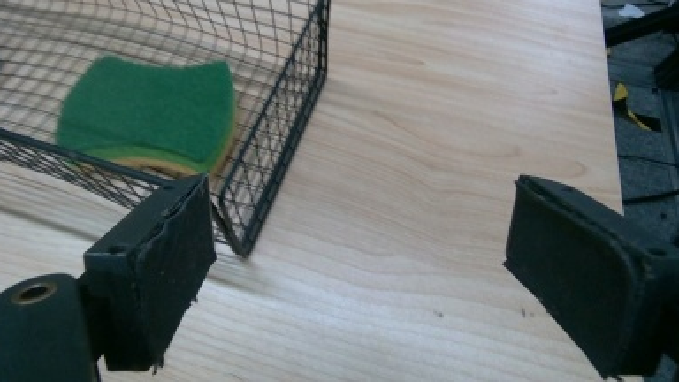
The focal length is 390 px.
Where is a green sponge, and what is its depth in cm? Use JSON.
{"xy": [152, 112], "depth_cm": 22.4}
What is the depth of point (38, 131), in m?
0.249
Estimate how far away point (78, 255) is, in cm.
20.9
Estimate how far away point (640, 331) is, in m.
0.063
